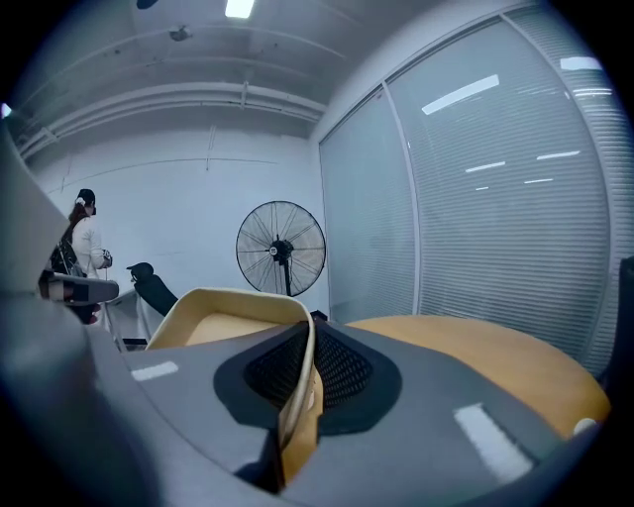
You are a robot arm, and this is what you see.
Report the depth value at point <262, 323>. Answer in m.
0.13
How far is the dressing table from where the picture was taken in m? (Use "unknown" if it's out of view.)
unknown
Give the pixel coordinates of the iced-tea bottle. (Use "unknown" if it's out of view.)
unknown
